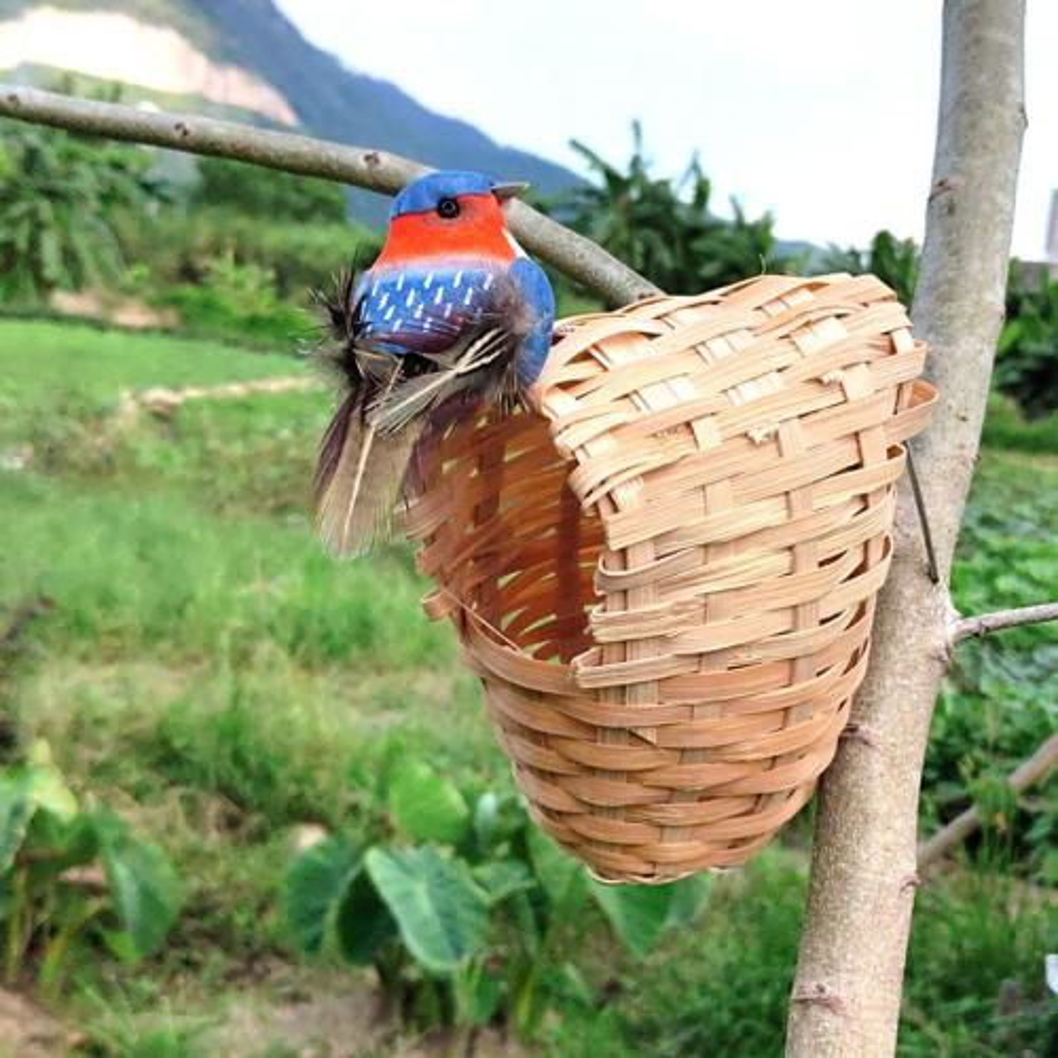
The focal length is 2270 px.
the woven bamboo birdhouse grip opening: 109 mm
true width of the decorative bird: 50 mm
longest extent of the decorative bird: 92 mm
